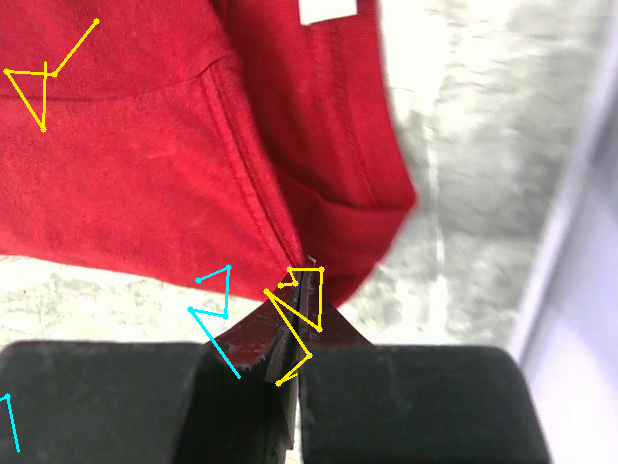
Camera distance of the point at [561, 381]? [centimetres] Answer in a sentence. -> In camera coordinates, the point at [561, 381] has a depth of 20.2 cm.
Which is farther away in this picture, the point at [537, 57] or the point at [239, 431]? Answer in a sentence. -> From the camera's viewpoint, the farther of the point at [537, 57] and the point at [239, 431] is the point at [537, 57].
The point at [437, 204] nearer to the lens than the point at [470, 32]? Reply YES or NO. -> NO
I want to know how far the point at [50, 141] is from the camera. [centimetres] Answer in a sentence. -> The distance from the camera to the point at [50, 141] is 17.2 cm.
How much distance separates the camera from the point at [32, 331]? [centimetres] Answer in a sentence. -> Measured from the camera, the point at [32, 331] is 24.6 cm away.
